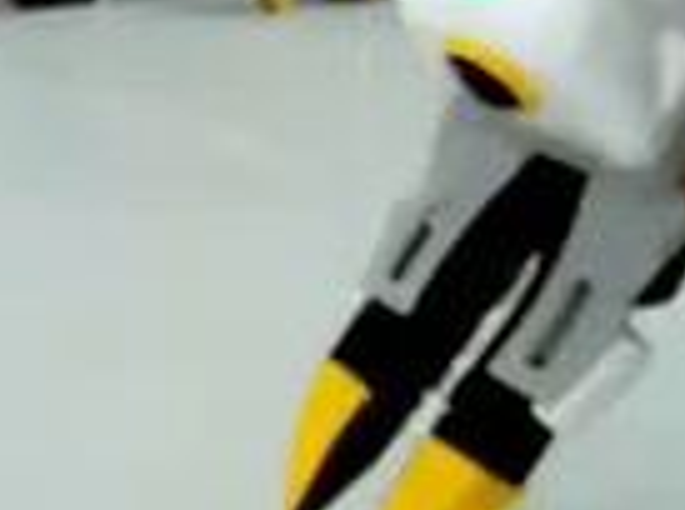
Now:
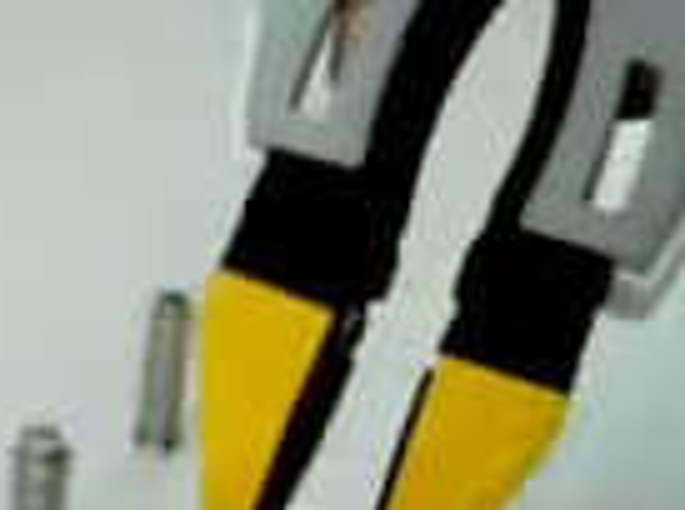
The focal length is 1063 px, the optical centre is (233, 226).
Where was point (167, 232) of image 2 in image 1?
hidden
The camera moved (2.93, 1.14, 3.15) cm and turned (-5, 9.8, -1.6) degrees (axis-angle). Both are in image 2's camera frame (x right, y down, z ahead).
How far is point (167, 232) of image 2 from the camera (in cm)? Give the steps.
Same point in image 1: hidden, so can't triangulate
Depth ≈ 51.6 cm
